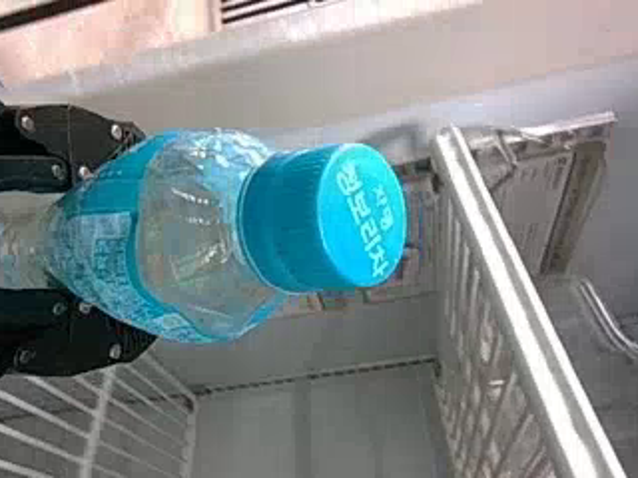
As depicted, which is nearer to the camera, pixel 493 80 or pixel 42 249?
pixel 42 249

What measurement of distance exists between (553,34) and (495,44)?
2.8cm

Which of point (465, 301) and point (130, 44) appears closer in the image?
point (465, 301)

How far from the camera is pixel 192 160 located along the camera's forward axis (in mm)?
111

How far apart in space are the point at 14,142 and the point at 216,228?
63 millimetres

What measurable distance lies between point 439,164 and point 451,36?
61mm

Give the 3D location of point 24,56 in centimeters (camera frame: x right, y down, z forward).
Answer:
(-74.2, -46.0, 105.7)

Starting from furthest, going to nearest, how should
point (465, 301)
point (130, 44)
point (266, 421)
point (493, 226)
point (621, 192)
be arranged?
1. point (130, 44)
2. point (266, 421)
3. point (621, 192)
4. point (465, 301)
5. point (493, 226)

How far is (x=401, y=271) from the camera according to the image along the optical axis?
34.1 centimetres

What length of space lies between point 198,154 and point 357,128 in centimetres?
14.8

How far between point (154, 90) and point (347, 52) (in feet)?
0.33

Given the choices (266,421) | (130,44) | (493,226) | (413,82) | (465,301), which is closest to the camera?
(493,226)

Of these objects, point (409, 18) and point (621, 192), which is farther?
point (621, 192)

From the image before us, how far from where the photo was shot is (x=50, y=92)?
0.765 feet

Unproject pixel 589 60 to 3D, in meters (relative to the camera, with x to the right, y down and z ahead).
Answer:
(0.137, -0.091, 0.223)

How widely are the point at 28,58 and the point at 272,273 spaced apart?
130.3 cm

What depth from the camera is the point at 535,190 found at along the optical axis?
0.29 m

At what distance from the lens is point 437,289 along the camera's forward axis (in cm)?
36.4

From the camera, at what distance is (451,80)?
0.23 meters

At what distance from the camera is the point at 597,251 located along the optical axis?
34.1 cm

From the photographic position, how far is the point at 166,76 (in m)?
0.22

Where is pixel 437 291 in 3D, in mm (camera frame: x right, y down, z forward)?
(99, 44, 366)

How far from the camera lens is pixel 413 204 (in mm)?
290
